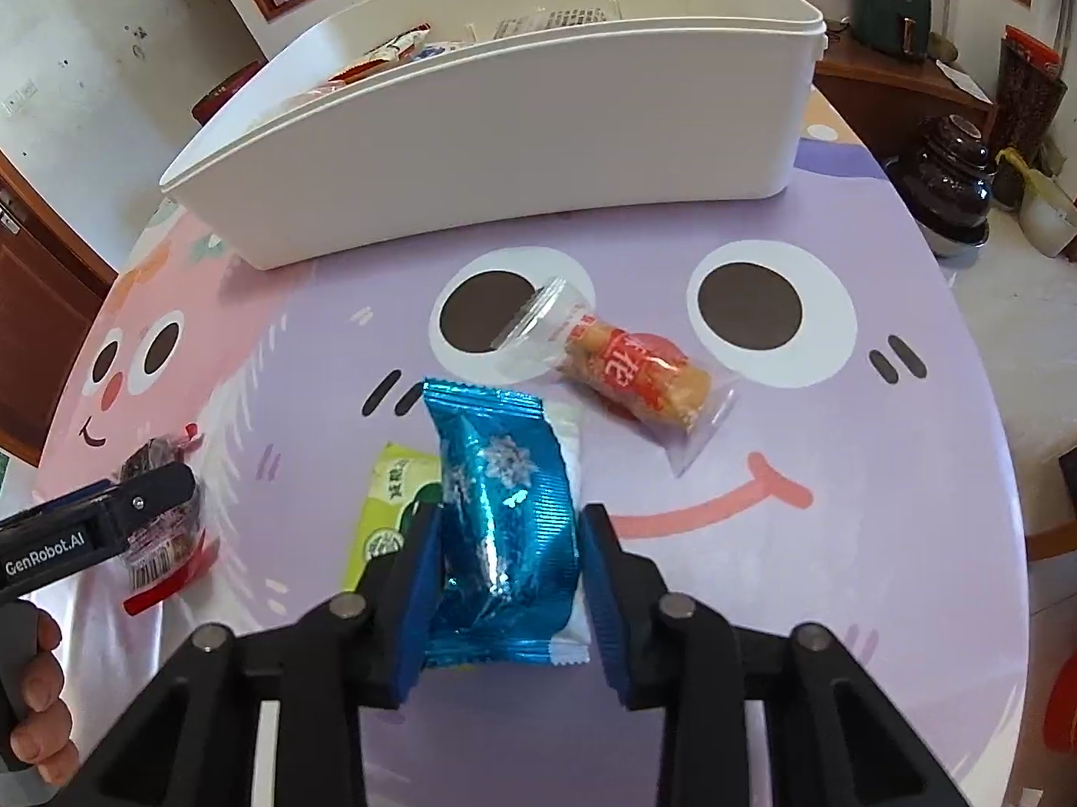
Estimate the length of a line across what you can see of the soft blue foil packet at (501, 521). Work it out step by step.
Physical size ≈ 3.3 cm
Edge pixels: (442, 522), (574, 520)
Size in pixels = sqrt((574 - 442)^2 + (522 - 520)^2) = 132 px
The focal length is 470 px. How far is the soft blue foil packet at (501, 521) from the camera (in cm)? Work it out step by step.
Depth = focal length * physical size / size in pixels = 470 * 3.3 / 132 = 11.8 cm
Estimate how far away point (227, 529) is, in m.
0.171
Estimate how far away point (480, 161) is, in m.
0.170
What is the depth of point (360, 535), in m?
0.135
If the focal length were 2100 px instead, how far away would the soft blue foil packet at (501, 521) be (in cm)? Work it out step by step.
Depth = focal length * physical size / size in pixels = 2100 * 3.3 / 132 = 52.5 cm
